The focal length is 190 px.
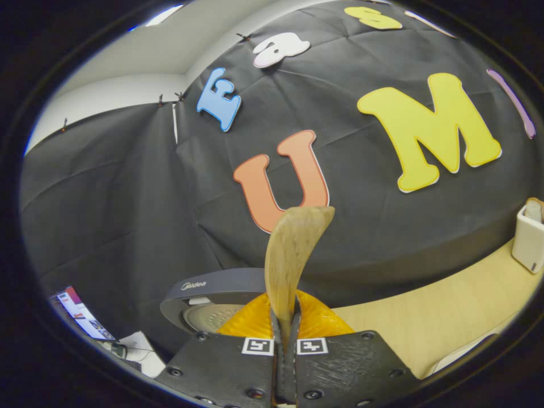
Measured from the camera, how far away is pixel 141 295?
664 millimetres

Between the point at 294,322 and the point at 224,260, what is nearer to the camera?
the point at 294,322

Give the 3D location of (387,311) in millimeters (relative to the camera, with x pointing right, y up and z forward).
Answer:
(337, -347, 377)

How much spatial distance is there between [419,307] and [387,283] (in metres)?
0.157

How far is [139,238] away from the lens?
0.686 m

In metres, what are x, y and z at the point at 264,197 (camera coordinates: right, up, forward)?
(-0.024, 0.027, 0.633)

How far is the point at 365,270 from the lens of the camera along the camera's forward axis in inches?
19.14

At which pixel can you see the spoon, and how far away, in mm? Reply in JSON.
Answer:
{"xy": [292, 255], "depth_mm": 95}

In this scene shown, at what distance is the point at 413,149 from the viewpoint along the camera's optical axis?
35.7 cm

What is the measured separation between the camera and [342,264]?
518 millimetres

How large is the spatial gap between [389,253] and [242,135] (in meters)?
0.667

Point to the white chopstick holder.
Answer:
[533,237]

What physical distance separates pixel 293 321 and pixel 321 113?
566 millimetres

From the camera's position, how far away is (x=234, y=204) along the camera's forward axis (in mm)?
725

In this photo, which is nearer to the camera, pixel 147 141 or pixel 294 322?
pixel 294 322

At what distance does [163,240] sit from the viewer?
2.418 feet

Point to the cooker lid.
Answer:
(207, 297)

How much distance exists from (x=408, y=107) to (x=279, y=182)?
47.7 centimetres

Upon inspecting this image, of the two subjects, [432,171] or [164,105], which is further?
[164,105]

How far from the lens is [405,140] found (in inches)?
14.34
